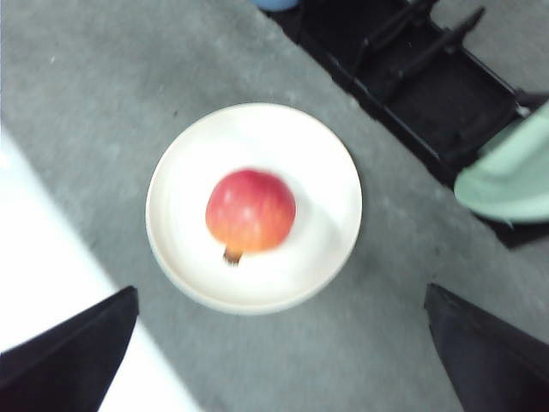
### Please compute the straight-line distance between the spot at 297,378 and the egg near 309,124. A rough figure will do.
Can't see any egg.

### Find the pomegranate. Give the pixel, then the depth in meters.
251,212, 0.31 metres

